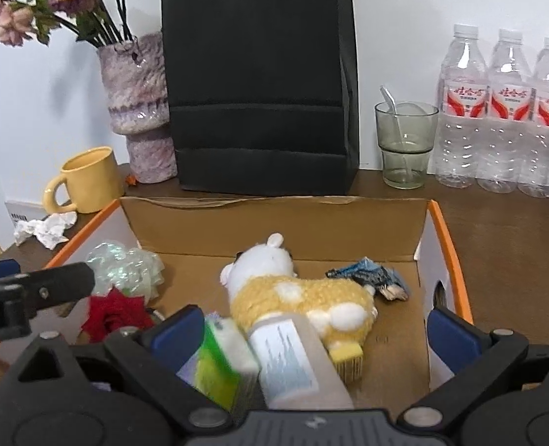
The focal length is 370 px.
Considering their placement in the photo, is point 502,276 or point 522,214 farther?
point 522,214

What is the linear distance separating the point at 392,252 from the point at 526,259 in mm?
153

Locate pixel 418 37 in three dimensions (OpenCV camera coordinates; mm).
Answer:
(190, -257, 426)

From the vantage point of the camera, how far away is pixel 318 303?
0.242 meters

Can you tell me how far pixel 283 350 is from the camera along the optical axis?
0.638ft

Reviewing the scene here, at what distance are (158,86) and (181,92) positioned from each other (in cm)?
6.4

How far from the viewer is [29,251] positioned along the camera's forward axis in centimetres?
45.7

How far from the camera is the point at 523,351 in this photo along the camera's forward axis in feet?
0.231

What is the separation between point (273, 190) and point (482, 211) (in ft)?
0.914

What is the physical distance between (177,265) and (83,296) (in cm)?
20.9

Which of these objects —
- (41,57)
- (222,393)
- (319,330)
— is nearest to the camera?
(222,393)

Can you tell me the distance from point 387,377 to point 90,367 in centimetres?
21.8

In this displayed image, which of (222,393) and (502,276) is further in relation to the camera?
(502,276)

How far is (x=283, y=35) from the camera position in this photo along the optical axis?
38.8 cm

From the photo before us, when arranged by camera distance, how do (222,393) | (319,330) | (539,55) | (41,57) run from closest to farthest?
(222,393), (319,330), (539,55), (41,57)

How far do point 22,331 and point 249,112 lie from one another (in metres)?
0.387

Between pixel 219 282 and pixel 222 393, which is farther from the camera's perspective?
pixel 219 282

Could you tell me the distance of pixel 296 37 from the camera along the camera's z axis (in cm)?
38.2

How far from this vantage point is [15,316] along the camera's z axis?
0.413ft

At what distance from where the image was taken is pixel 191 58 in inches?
17.62

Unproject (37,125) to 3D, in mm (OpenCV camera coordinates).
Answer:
(-645, -257, 807)

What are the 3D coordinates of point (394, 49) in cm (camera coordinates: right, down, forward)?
(16.2, -24.3, 45.0)

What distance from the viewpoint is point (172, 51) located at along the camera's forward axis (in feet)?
1.474
